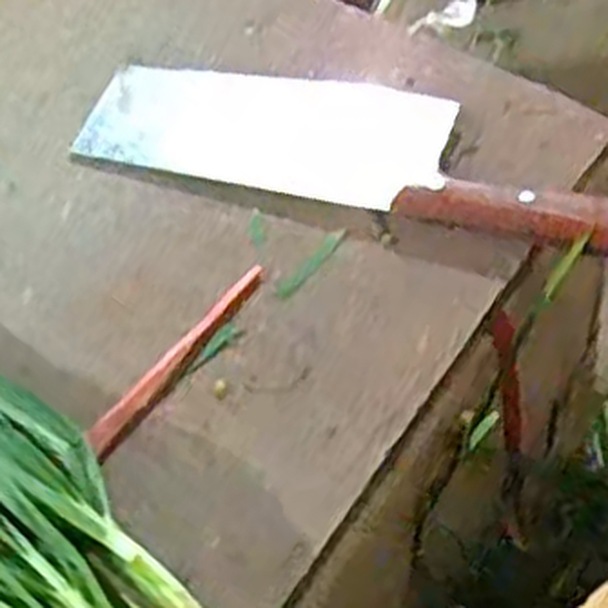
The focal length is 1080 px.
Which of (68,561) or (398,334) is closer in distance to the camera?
(68,561)

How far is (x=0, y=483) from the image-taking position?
0.388 metres

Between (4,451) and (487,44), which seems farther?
(487,44)

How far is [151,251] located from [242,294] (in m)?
0.051

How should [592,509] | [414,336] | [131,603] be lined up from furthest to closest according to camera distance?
[592,509] → [414,336] → [131,603]

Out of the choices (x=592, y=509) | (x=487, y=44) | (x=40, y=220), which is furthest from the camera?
(x=487, y=44)

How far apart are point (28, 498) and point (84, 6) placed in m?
0.321

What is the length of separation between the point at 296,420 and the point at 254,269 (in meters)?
0.078

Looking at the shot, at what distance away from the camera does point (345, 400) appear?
44.6 cm

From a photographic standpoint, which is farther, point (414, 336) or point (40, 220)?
point (40, 220)

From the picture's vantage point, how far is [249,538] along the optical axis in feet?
1.356

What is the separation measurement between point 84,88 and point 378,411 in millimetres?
245

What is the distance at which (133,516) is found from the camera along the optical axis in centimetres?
42.3

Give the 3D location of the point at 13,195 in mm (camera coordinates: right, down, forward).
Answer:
(-137, -52, 525)

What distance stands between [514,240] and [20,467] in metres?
0.227

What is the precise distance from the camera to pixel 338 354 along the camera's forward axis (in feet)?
1.504

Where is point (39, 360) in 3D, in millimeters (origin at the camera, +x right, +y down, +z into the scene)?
(-113, 24, 476)

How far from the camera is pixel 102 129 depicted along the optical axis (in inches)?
21.35

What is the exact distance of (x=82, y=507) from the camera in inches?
15.14

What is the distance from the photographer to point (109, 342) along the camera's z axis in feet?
1.561

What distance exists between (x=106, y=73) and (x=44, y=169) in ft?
0.228

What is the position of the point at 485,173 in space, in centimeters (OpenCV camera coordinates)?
(8.6, -6.2, 50.6)

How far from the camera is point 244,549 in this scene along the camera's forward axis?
41.1cm
